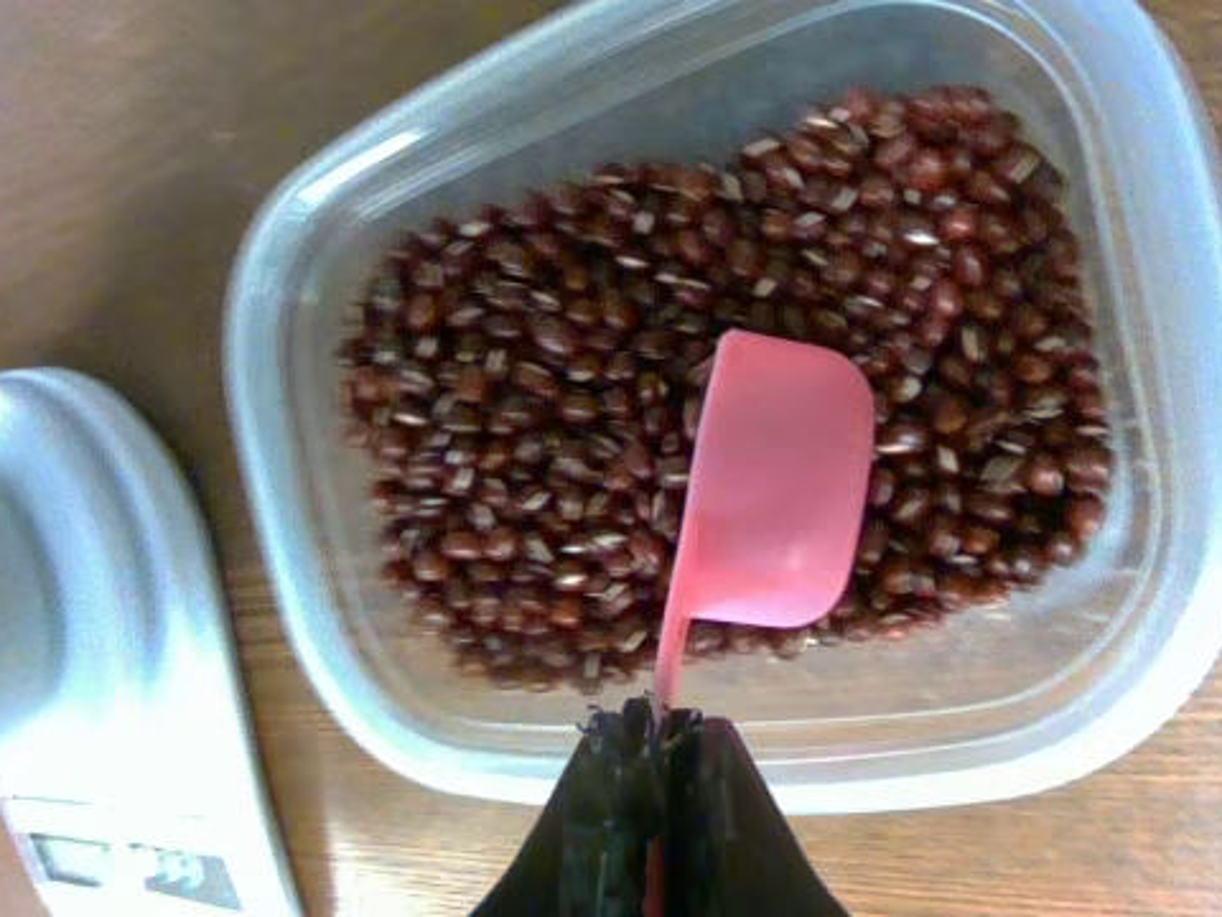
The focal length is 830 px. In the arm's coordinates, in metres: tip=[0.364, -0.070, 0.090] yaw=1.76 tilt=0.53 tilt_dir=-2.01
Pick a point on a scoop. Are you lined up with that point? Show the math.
Scoop: at (782, 434)
Where the gripper would land: (823, 614)
Offset right in the picture ≈ 0.003 m
Offset up in the picture ≈ 0.035 m
Picture right, in the arm's axes = (cos(yaw), sin(yaw)) = (cos(1.76), sin(1.76)) = (-0.188, 0.982)
Picture up, in the arm's axes = (-sin(yaw), cos(yaw)) = (-0.982, -0.188)
Move = offset right × picture right + offset up × picture up = 0.003 × (-0.188, 0.982) + 0.035 × (-0.982, -0.188) = (-0.035, -0.004) m
Target = tip + move = (0.364, -0.070) + (-0.035, -0.004) = (0.329, -0.074) m
Distance to move = √((-0.035)² + (-0.004)²) = 0.035 m
Lined up (within 0.02 m)? 0.035 ≥ 0.02, so no
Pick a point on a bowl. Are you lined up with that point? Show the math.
Bowl: at (642, 64)
Where the gripper would land: (823, 614)
Offset right in the picture ≈ -0.021 m
Offset up in the picture ≈ 0.088 m
Picture right, in the arm's axes = (cos(yaw), sin(yaw)) = (cos(1.76), sin(1.76)) = (-0.188, 0.982)
Picture up, in the arm's axes = (-sin(yaw), cos(yaw)) = (-0.982, -0.188)
Move = offset right × picture right + offset up × picture up = -0.021 × (-0.188, 0.982) + 0.088 × (-0.982, -0.188) = (-0.082, -0.037) m
Target = tip + move = (0.364, -0.070) + (-0.082, -0.037) = (0.282, -0.107) m
Distance to move = √((-0.082)² + (-0.037)²) = 0.090 m
Lined up (within 0.02 m)? 0.090 ≥ 0.02, so no
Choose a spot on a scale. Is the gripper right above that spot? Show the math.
Scale: at (128, 780)
Where the gripper would land: (823, 614)
Offset right in the picture ≈ -0.256 m
Offset up in the picture ≈ -0.106 m
Picture right, in the arm's axes = (cos(yaw), sin(yaw)) = (cos(1.76), sin(1.76)) = (-0.188, 0.982)
Picture up, in the arm's axes = (-sin(yaw), cos(yaw)) = (-0.982, -0.188)
Move = offset right × picture right + offset up × picture up = -0.256 × (-0.188, 0.982) + (-0.106) × (-0.982, -0.188) = (0.152, -0.231) m
Target = tip + move = (0.364, -0.070) + (0.152, -0.231) = (0.516, -0.301) m
Distance to move = √(0.152² + (-0.231)²) = 0.277 m
Lined up (within 0.02 m)? 0.277 ≥ 0.02, so no
